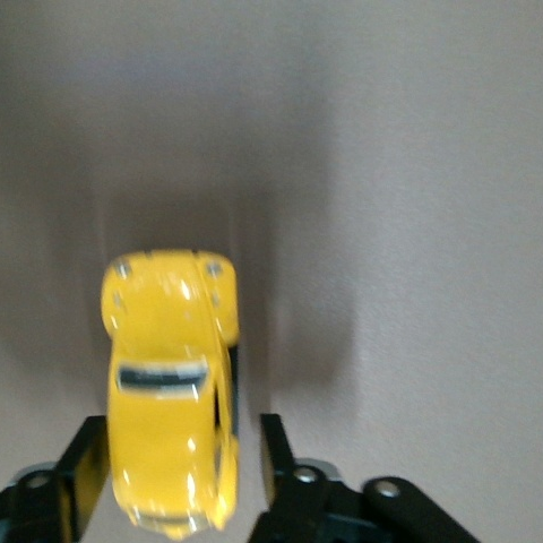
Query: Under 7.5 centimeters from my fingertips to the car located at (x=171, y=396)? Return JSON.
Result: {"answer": true}
